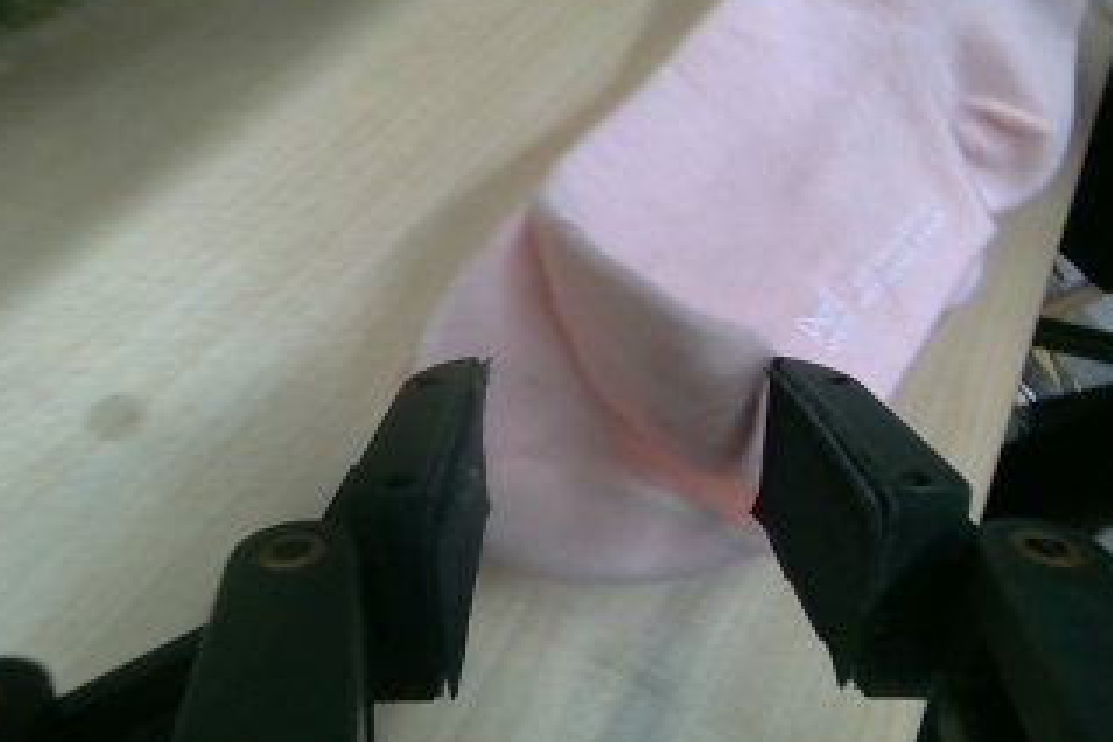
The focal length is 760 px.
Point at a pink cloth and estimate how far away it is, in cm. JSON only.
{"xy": [757, 222], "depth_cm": 15.0}
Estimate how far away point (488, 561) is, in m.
0.112
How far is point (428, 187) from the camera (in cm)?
13.3
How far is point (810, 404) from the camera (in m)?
0.087
